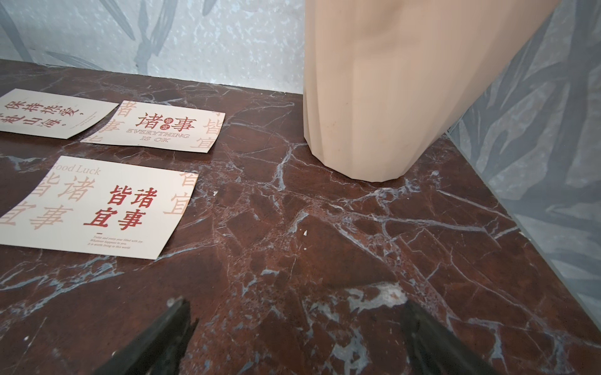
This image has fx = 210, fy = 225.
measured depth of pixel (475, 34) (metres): 0.131
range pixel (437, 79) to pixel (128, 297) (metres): 0.272
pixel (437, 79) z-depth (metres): 0.154
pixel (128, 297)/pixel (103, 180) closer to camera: pixel (128, 297)
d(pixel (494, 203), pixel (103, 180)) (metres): 0.449
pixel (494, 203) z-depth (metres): 0.260
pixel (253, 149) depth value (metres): 0.277
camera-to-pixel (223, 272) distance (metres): 0.174
